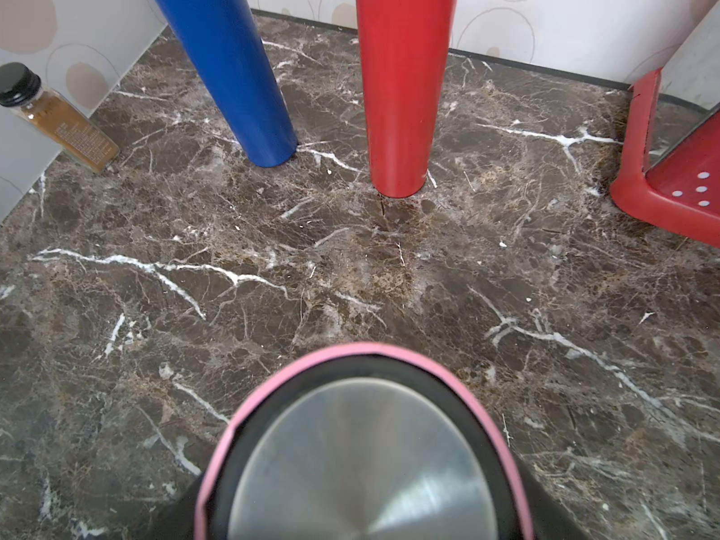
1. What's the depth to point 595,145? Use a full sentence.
Looking through the camera, point 595,145 is about 34.0 cm away.
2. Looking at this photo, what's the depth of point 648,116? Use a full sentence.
The depth of point 648,116 is 29.8 cm.
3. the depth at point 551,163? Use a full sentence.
The z-distance from the camera to point 551,163 is 33.7 cm.
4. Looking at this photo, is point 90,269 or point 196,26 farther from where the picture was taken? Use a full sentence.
In this photo, of point 90,269 and point 196,26, the more distant one is point 90,269.
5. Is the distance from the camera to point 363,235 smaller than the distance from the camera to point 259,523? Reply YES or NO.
NO.
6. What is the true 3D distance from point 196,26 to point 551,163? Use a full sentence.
Taking depth into account, point 196,26 and point 551,163 are 36.0 cm apart.
